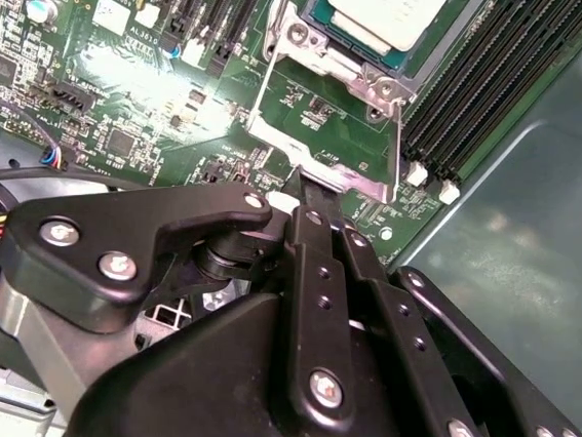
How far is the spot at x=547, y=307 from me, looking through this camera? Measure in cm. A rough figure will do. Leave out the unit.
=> 22
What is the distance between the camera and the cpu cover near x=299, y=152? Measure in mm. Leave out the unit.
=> 168
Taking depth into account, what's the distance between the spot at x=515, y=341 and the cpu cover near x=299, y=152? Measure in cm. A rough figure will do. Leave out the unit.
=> 18
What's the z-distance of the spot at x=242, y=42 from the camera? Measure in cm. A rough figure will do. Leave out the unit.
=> 17
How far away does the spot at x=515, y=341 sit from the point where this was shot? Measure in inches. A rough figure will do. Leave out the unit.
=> 9
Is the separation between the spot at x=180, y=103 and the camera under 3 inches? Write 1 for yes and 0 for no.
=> 0
